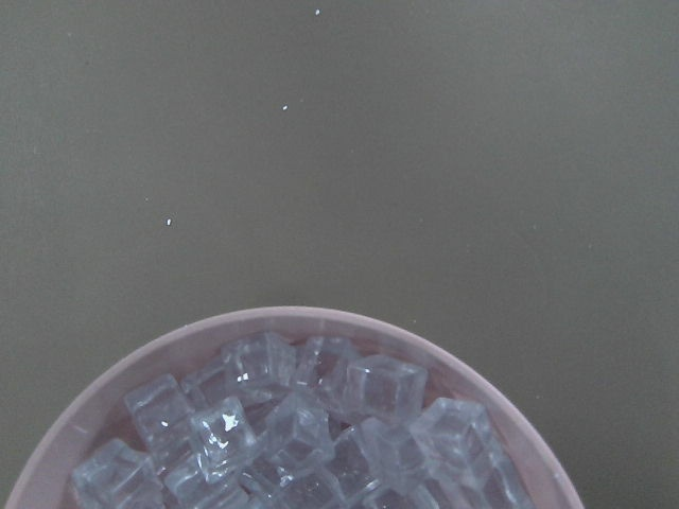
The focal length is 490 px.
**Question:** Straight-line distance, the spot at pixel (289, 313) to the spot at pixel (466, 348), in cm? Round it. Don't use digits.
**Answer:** twelve centimetres

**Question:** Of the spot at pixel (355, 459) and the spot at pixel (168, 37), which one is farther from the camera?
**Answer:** the spot at pixel (168, 37)

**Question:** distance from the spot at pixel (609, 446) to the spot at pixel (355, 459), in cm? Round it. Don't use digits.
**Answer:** fourteen centimetres

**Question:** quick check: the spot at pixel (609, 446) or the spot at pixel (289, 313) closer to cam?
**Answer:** the spot at pixel (289, 313)

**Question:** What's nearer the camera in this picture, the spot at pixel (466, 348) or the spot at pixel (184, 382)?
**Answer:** the spot at pixel (184, 382)

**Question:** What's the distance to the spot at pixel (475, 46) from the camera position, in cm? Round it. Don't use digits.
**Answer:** twenty-nine centimetres

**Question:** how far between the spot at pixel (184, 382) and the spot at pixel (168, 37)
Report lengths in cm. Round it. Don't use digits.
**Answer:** twenty-two centimetres

